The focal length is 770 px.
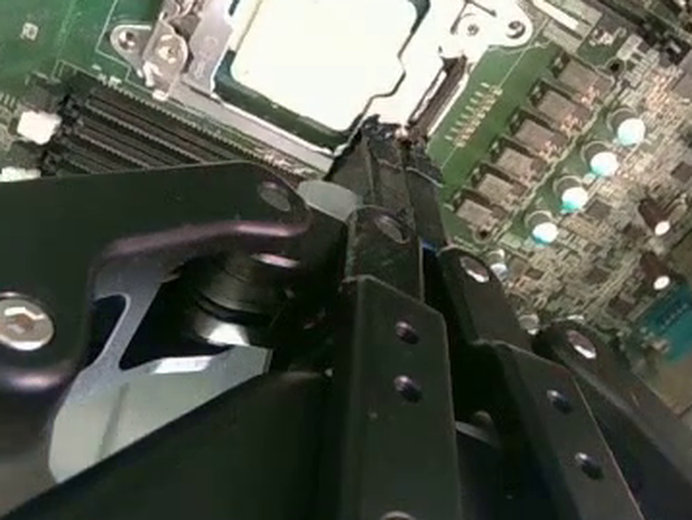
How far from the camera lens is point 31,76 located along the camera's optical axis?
0.219 m

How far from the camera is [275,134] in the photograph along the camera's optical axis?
0.749 feet

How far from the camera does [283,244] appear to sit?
106 mm

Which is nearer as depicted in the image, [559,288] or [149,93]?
[149,93]

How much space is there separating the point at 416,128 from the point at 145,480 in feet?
0.573

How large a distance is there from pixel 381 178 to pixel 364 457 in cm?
7.6

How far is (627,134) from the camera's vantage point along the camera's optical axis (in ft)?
0.727

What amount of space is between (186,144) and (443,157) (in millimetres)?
78

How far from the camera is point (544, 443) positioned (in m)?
0.085

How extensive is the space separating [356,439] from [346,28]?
153mm

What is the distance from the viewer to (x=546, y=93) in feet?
0.712

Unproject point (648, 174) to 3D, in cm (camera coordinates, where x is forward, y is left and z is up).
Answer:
(23.9, -9.4, 2.7)

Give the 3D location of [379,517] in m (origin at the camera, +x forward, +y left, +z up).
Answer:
(0.065, -0.003, -0.021)

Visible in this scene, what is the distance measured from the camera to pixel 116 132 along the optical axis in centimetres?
22.5

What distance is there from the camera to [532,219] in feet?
0.805

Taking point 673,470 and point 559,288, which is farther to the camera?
point 559,288

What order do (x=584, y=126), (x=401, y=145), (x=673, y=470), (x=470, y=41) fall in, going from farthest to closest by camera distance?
1. (x=584, y=126)
2. (x=470, y=41)
3. (x=401, y=145)
4. (x=673, y=470)

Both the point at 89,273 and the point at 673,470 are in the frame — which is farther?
the point at 673,470

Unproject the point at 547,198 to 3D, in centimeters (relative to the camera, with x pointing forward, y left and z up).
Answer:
(24.4, -6.4, 2.0)

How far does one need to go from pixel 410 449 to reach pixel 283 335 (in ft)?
0.132

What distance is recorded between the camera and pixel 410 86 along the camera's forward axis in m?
0.214

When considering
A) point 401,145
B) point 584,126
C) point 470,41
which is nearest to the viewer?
point 401,145

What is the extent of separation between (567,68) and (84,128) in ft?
0.461
